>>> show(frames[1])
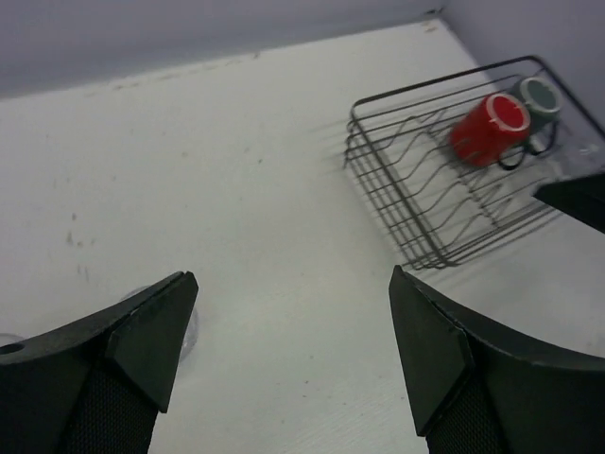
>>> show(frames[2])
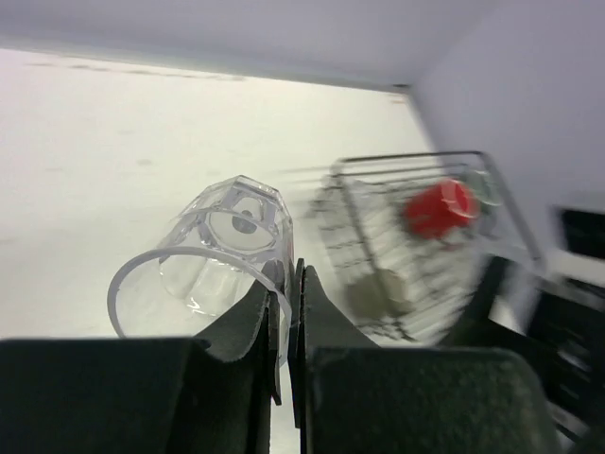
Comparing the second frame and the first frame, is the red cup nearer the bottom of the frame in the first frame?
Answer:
No.
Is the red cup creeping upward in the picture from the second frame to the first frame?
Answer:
Yes.
